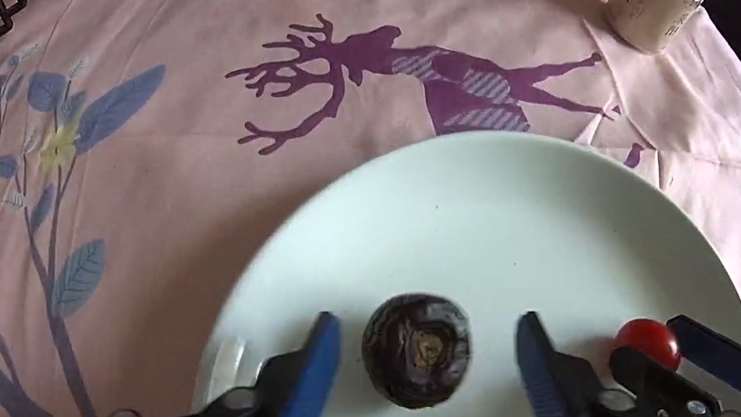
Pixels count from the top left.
With respect to the picture, does the big white plate at <494, 204> head down or up to reach the dark purple round fruit at <416, 358>?
Answer: Down.
Is the dark purple round fruit at <416, 358> too wide for fingers limited to a 2 centimetres opening?
Answer: Yes.
